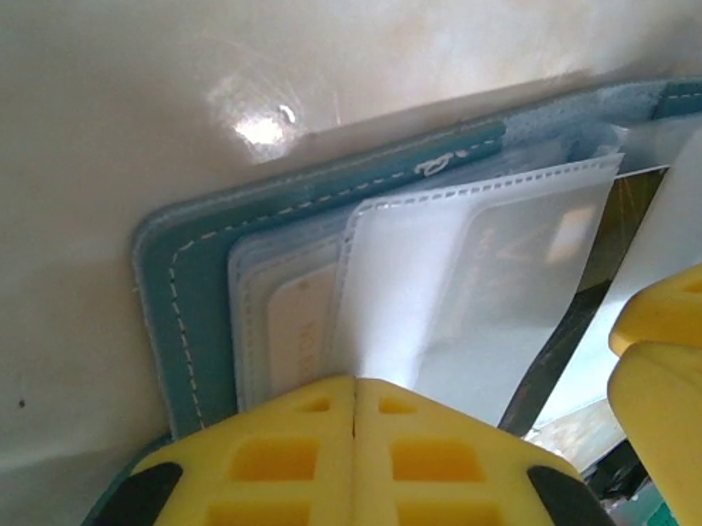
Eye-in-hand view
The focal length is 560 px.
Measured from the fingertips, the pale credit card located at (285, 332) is 1.0 inches away.
